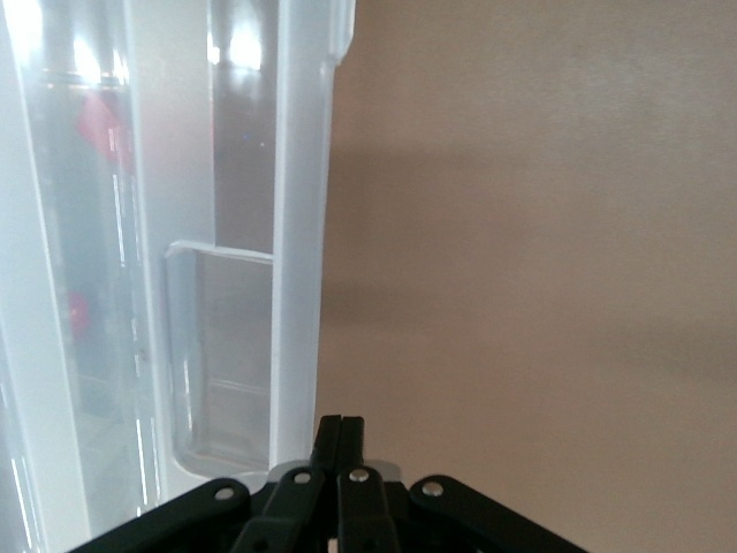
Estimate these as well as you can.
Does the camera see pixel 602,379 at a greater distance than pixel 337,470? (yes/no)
Yes.

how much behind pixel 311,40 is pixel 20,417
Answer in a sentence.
Relative to the camera, pixel 20,417 is deeper than pixel 311,40 by 7.5 cm.

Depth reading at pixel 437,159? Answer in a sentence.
The z-distance from the camera to pixel 437,159 is 27.8 cm.

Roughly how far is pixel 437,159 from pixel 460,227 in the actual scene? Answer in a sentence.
The segment joining pixel 437,159 and pixel 460,227 has a length of 4.6 cm.

